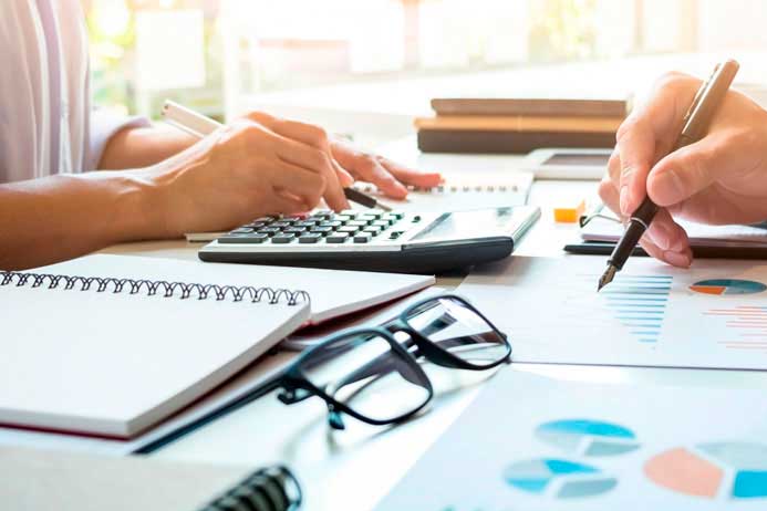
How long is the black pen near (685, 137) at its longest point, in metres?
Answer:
0.144m
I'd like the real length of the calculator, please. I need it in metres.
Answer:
0.177m
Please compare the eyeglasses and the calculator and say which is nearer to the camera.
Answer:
the eyeglasses
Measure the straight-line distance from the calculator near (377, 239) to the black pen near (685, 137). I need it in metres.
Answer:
0.179m
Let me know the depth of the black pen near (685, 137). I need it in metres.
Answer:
0.911m
